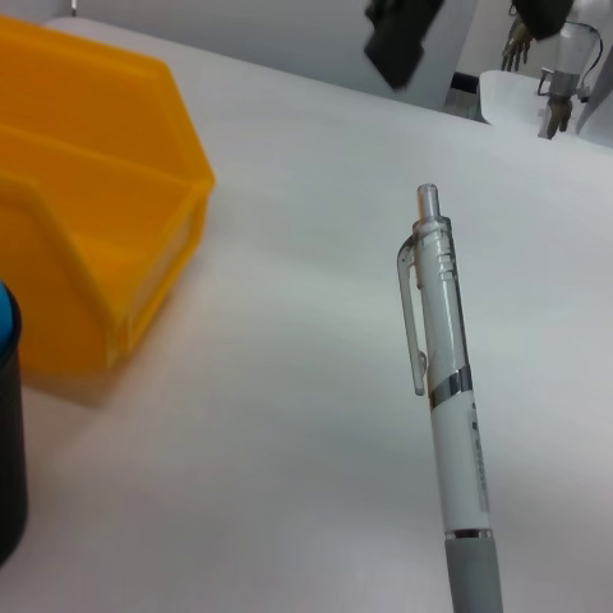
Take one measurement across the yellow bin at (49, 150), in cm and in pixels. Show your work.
Real size: about 18.2 cm
Opposite edges: (53, 32), (53, 372)
Apparent size = 372 - 32 = 340 px
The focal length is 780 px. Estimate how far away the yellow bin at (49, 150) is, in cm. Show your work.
Depth = focal length * real size / apparent size = 780 * 18.2 / 340 = 41.8 cm
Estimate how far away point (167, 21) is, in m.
0.789
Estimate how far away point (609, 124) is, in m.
1.941
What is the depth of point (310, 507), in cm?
36.0
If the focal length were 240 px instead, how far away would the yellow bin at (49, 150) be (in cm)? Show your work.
Depth = focal length * real size / apparent size = 240 * 18.2 / 340 = 12.8 cm
